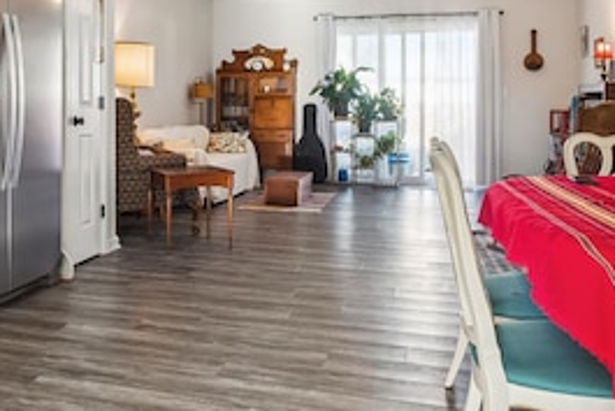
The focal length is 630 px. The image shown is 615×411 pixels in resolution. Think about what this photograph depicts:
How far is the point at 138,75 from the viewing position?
18.6ft

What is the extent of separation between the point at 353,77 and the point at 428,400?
6.20 metres

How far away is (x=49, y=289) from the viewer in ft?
12.1

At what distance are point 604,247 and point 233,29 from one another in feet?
26.5

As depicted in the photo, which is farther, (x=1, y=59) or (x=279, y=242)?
(x=279, y=242)

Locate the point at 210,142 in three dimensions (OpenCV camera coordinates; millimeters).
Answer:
(-1223, -795, 7592)

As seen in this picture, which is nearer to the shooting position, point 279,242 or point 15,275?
point 15,275

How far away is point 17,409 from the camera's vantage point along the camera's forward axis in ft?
7.41

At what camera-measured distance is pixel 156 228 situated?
5455mm

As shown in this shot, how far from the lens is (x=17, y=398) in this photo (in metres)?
2.34

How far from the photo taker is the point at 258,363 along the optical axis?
276cm

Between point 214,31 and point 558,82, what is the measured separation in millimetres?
4648

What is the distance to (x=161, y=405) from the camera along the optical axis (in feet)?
7.73

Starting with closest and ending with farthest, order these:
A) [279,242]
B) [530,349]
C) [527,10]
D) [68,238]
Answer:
[530,349] → [68,238] → [279,242] → [527,10]

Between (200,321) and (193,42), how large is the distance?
5.84 m

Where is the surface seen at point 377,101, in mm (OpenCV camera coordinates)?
(858, -1393, 8194)

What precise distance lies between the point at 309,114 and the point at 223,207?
90.2 inches

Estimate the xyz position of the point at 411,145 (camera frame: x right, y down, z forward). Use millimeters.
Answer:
(1345, -863, 8629)

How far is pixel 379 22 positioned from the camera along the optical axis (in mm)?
8488

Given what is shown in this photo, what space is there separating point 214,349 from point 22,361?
823 millimetres

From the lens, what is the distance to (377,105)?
8.19 metres

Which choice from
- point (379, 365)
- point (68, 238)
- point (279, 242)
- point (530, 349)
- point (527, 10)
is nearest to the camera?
point (530, 349)

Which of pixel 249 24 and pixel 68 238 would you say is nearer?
pixel 68 238
